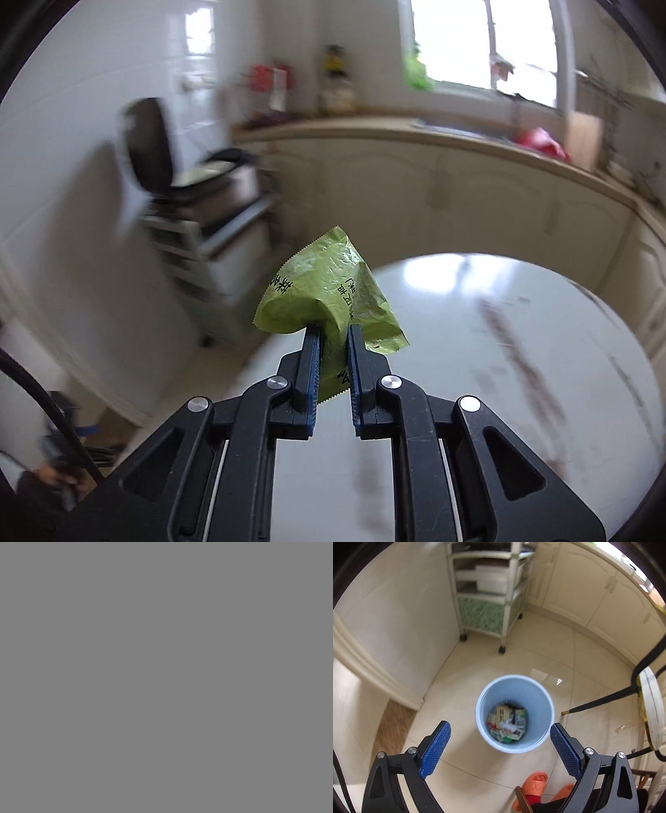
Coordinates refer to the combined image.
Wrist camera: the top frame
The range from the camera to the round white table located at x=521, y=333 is 21.0 cm.
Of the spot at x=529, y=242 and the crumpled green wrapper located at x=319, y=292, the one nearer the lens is the crumpled green wrapper located at x=319, y=292.
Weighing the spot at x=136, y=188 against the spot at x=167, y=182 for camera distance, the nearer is the spot at x=167, y=182.
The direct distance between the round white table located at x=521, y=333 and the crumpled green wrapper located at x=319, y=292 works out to 23.4 cm.
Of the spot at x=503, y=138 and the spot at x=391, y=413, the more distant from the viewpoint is the spot at x=503, y=138.
